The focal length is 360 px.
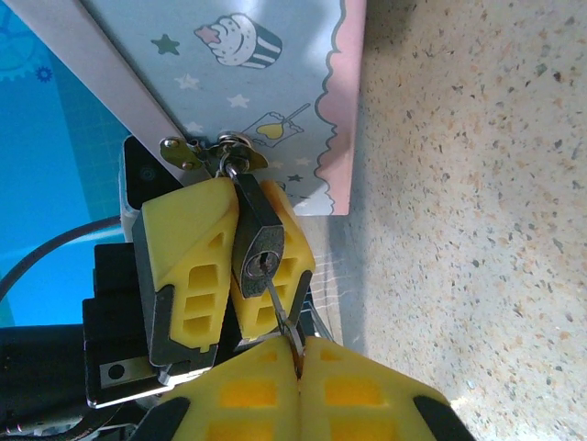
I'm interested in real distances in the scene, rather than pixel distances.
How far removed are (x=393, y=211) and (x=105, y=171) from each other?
2.210 ft

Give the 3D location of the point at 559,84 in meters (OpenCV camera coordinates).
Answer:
(0.066, -0.035, 0.089)

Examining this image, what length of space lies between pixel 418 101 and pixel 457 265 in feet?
0.241

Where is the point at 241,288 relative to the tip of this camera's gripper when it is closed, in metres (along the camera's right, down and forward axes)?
(-0.019, -0.013, 0.027)

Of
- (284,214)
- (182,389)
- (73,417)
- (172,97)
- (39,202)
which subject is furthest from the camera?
(39,202)

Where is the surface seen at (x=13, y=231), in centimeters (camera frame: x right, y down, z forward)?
(-55.1, 1.3, 69.5)

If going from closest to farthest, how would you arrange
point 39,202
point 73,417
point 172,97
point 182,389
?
point 182,389 → point 172,97 → point 73,417 → point 39,202

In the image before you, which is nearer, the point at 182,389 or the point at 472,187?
the point at 182,389

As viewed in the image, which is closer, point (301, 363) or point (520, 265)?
point (301, 363)

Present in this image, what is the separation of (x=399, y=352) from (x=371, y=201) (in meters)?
0.108

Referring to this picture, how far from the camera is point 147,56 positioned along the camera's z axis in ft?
0.300

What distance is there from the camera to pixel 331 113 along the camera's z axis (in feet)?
0.375

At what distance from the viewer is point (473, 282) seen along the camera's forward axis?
0.471ft

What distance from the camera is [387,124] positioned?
0.195 m

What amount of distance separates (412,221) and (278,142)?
96mm

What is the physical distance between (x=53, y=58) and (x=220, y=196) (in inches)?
31.05

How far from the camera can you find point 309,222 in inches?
21.84

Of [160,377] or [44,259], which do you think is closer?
[160,377]

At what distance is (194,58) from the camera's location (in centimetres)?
9.3

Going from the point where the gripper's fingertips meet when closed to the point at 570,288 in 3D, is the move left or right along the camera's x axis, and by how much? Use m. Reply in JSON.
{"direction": "right", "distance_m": 0.075}

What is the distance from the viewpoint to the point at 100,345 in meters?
0.150

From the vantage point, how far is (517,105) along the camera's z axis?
0.338ft

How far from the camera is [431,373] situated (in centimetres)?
20.4

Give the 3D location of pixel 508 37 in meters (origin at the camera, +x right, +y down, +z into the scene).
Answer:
(0.061, -0.053, 0.101)

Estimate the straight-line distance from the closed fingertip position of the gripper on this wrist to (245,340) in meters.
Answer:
0.056

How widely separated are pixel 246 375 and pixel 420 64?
139 mm

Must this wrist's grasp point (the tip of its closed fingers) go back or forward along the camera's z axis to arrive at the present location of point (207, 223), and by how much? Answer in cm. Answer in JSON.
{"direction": "forward", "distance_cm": 2.0}
